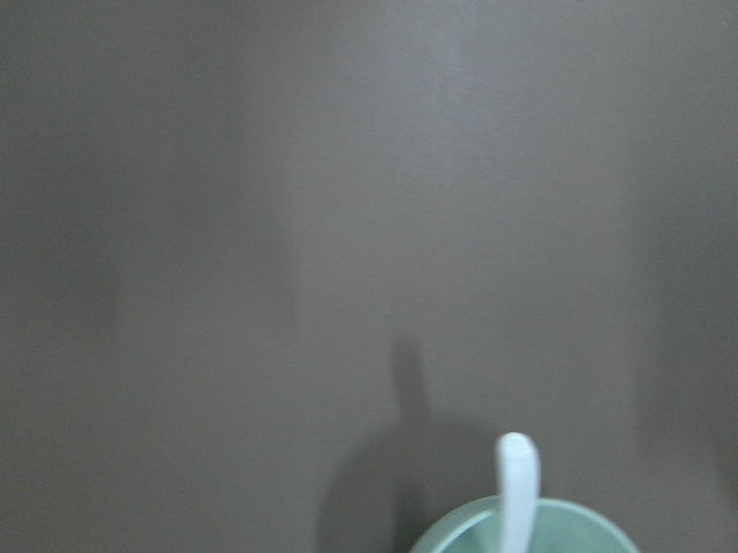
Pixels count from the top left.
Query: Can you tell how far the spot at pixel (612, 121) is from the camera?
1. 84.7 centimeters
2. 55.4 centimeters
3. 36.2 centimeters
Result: 3
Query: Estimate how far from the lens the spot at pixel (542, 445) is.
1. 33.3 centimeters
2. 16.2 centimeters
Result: 1
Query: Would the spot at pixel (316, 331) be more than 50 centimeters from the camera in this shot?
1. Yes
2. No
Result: 2
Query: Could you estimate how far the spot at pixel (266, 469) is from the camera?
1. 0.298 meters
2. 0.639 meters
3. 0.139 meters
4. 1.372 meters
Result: 1
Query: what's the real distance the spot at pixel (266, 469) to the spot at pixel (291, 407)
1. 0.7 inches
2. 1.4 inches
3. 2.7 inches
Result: 2
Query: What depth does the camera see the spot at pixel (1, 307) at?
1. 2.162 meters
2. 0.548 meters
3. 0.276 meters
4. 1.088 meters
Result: 3
